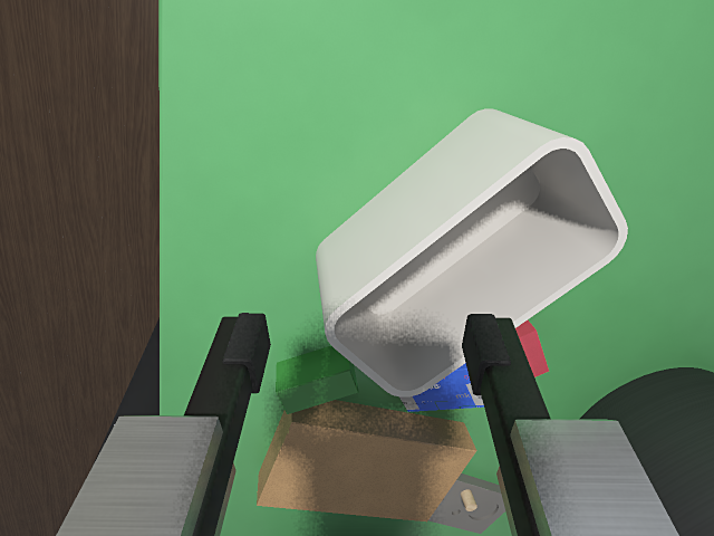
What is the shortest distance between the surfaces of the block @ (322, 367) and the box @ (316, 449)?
9 mm

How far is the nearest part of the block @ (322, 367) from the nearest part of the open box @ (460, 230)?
29 mm

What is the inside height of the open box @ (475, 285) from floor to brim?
78 mm

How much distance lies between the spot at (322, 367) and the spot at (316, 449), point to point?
75 mm

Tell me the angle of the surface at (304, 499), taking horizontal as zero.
0°

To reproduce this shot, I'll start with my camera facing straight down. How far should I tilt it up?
30°

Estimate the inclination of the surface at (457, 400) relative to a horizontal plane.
24°

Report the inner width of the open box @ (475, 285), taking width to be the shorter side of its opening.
71 mm

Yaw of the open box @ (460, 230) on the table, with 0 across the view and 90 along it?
40°

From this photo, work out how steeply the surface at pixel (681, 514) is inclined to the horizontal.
86°

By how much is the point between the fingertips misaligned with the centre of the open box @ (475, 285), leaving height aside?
77 mm

